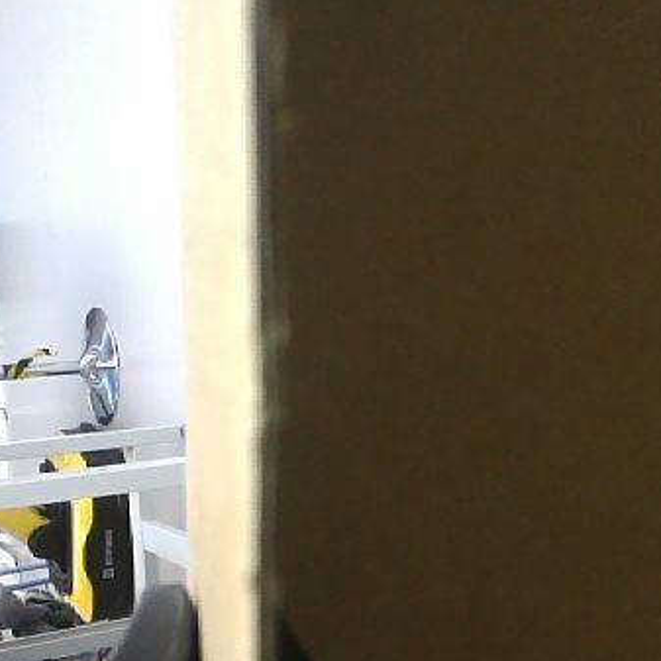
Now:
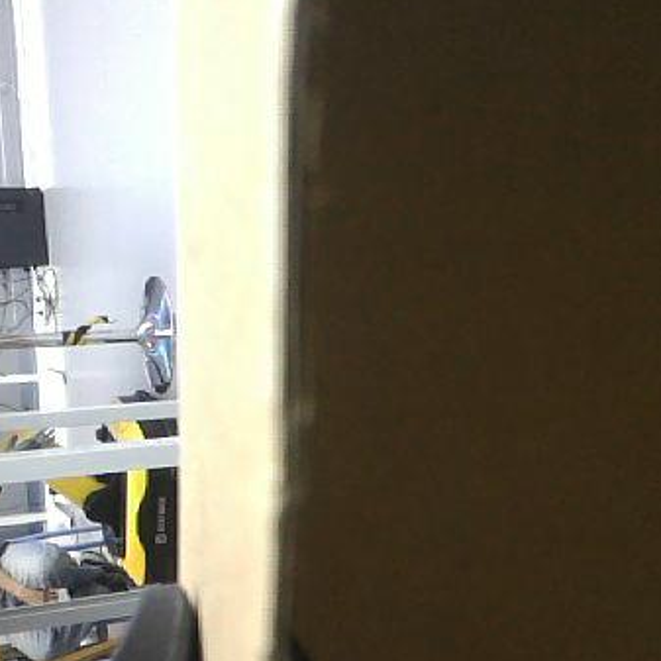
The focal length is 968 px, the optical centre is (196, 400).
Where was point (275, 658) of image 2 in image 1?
moved
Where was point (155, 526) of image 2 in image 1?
[103, 560]
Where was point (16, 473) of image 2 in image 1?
out of view
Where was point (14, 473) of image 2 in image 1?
out of view
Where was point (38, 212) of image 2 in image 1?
out of view
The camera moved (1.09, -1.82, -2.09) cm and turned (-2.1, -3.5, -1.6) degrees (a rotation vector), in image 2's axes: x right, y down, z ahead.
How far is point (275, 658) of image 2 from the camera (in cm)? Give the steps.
Same point in image 1: it moved, so can't triangulate
Depth by eye ≈ 8.1 cm
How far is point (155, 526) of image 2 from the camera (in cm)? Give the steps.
Same point in image 1: (103, 560)
Lens distortion: small
Corrected for the turn = (103, 560) rotated by (2.1, 3.5, 1.6) degrees = (159, 521)
Parallax in y = 521 - 526 = -5 px, too small to triangulate
Depth by eye ≈ 316.8 cm
